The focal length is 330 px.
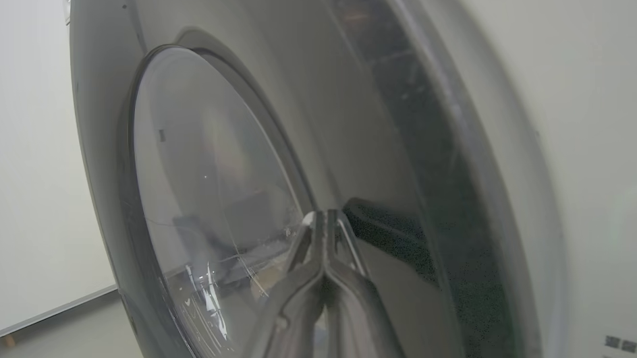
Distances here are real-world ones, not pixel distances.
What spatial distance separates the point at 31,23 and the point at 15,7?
0.05m

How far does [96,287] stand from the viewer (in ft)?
3.81

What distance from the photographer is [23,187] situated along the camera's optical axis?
3.176 feet

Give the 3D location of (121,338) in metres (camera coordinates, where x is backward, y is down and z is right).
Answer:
(-0.988, 0.485, -0.601)

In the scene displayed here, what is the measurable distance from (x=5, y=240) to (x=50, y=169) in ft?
0.77

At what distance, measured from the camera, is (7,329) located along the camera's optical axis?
37.33 inches

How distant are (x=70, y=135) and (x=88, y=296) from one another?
547mm

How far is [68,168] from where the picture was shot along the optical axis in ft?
3.49

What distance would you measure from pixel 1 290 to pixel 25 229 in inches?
7.23

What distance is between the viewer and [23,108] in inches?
37.77

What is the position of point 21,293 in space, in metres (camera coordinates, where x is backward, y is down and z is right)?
(-0.976, 0.344, -0.892)

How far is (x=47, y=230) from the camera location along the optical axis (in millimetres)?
1027

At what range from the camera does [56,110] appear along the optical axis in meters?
1.03

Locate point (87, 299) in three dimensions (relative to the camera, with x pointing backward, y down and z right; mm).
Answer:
(-1132, 415, -800)

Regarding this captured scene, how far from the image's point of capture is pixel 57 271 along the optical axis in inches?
41.56

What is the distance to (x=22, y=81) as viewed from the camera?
952 mm

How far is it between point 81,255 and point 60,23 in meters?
0.72
